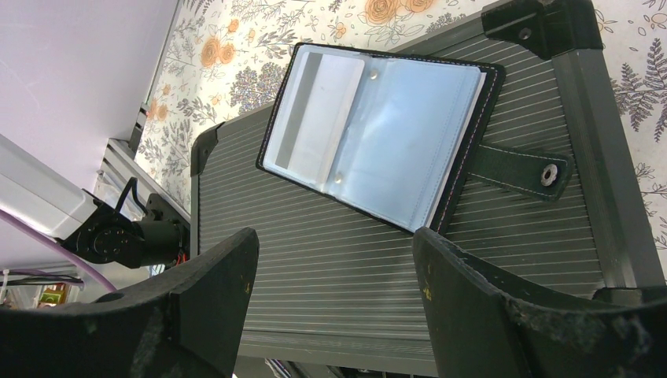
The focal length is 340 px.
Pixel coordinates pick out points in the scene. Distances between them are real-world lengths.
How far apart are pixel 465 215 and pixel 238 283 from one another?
123 millimetres

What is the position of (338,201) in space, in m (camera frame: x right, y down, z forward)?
(0.001, 0.006, 0.227)

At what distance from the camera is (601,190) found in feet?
0.497

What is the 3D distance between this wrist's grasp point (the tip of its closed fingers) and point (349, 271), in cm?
7.9

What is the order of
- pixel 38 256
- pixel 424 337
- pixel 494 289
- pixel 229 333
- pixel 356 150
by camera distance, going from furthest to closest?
pixel 38 256 → pixel 356 150 → pixel 424 337 → pixel 229 333 → pixel 494 289

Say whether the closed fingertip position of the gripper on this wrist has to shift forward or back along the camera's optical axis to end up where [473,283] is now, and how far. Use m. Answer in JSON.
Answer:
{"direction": "back", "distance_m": 0.065}

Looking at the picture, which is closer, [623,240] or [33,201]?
[623,240]

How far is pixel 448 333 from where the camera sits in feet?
0.338

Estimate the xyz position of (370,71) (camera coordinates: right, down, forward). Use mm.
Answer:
(22, -78, 218)

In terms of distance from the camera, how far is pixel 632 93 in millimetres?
230

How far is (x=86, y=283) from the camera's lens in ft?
2.227

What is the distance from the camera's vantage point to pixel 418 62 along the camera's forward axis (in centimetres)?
20.1

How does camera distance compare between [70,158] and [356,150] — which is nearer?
[356,150]

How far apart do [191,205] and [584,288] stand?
0.305 m

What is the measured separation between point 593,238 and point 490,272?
9.7cm

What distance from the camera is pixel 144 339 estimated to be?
6.3 centimetres

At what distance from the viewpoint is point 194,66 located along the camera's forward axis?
0.516m

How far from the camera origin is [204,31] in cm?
50.9

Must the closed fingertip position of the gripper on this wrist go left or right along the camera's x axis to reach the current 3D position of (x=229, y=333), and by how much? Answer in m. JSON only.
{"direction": "left", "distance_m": 0.034}

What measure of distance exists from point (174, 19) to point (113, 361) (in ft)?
2.114

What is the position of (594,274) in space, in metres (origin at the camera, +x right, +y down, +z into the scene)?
(0.115, 0.037, 0.151)

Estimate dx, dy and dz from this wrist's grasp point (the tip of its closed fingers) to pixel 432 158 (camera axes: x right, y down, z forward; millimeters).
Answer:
(55, -37, 41)

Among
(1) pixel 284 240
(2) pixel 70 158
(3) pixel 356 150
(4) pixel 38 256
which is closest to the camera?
(3) pixel 356 150

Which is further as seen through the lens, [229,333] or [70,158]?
[70,158]

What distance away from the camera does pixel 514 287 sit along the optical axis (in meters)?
0.080

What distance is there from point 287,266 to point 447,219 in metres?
0.123

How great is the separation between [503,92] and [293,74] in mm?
143
